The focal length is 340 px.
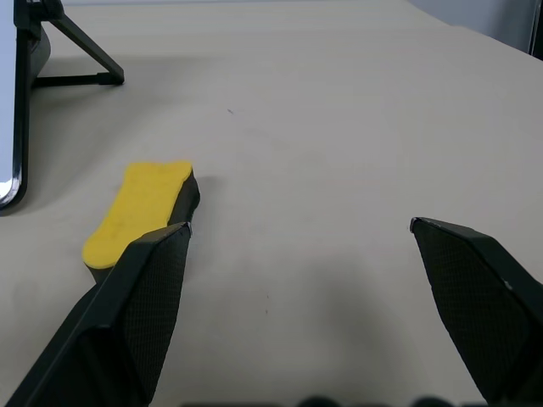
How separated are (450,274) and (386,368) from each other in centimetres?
3.9

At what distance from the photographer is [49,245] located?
0.458ft

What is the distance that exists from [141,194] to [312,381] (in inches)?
3.80

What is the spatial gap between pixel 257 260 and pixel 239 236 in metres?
0.015

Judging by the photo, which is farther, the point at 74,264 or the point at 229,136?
the point at 229,136

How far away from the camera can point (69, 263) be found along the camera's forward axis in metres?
0.133

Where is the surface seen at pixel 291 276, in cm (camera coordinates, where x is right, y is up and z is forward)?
(0.9, -2.9, 13.0)

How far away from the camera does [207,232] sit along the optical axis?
147mm

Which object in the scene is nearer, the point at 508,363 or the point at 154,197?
the point at 508,363

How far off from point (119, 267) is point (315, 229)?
0.310 feet

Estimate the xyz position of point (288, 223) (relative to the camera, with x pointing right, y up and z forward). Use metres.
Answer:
(0.009, -0.009, 0.151)

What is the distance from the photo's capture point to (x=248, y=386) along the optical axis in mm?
98

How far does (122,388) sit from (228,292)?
0.199ft

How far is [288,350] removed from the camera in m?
0.108

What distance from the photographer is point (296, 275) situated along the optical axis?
13.0cm

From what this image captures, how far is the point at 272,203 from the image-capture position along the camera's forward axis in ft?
0.523

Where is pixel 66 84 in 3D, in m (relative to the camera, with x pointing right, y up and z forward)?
(-0.154, 0.091, 0.254)

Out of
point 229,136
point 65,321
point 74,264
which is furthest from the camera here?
point 229,136

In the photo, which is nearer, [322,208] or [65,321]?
[65,321]

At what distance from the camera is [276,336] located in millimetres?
111

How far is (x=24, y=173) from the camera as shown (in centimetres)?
15.9

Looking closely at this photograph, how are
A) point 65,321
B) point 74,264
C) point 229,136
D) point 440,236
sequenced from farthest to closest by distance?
point 229,136 > point 74,264 > point 440,236 > point 65,321

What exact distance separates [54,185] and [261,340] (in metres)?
0.133
